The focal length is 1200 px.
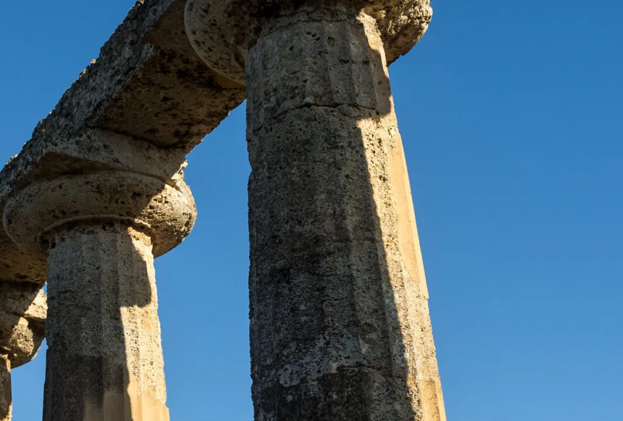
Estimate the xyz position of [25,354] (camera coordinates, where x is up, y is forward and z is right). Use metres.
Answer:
(-2.03, 16.69, -4.01)

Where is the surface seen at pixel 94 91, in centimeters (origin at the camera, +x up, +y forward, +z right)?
(130, 1299, -235)

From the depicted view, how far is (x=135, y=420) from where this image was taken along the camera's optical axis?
12.5 m

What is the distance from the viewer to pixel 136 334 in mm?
12970

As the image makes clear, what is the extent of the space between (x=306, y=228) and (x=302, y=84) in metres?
1.24

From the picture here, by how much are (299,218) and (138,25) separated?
419 cm

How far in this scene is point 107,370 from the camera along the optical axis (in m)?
12.5

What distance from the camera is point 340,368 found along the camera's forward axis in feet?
27.0

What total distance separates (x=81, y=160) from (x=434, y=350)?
225 inches

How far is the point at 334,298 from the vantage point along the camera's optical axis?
8458 mm

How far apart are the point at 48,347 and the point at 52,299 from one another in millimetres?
582

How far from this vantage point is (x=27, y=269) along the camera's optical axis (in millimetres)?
16145

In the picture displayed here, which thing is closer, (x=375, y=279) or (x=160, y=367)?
(x=375, y=279)

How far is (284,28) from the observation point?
968cm

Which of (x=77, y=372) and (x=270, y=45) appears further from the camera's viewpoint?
(x=77, y=372)

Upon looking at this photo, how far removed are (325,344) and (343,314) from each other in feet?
0.83

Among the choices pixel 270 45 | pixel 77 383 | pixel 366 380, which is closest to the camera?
pixel 366 380

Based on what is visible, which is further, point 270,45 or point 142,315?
point 142,315

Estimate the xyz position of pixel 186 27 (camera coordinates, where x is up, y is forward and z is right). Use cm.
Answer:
(164, 1071, -112)

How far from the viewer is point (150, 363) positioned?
1306 cm

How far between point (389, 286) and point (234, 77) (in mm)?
3173

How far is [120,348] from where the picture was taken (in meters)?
12.7

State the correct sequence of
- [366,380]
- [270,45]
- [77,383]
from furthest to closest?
[77,383], [270,45], [366,380]
